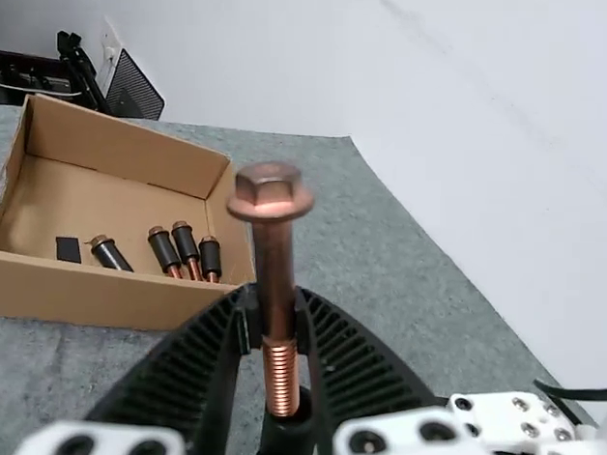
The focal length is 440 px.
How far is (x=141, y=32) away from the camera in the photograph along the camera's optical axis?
1219 millimetres

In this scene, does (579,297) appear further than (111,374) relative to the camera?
Yes

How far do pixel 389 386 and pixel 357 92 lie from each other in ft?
2.36

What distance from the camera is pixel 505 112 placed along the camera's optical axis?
0.59 m

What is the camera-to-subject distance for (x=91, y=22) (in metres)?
1.40

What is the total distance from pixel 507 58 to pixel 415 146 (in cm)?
17.7

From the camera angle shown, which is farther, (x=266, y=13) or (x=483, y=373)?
(x=266, y=13)

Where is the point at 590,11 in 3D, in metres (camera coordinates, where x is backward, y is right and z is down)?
(-0.503, 0.326, -0.246)

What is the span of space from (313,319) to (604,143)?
54.6 cm

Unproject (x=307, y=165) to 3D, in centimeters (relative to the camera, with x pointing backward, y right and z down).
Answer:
(-71.7, 0.7, -10.1)

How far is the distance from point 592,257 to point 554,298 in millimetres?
73

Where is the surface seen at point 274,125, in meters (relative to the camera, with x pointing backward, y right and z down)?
(-0.896, -0.058, -0.210)

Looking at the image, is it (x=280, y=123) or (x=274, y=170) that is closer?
(x=274, y=170)

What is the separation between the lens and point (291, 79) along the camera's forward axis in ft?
2.77

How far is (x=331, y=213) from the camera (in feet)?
2.13

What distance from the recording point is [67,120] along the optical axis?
0.41 m

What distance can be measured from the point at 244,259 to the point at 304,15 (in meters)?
0.57

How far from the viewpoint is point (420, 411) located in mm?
81

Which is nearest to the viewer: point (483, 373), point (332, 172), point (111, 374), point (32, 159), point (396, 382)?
point (396, 382)

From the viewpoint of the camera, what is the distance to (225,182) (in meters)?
0.47

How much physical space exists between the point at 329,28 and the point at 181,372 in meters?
0.78

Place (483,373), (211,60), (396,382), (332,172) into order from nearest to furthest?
(396,382) < (483,373) < (332,172) < (211,60)

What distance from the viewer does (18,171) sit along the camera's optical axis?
0.40 metres
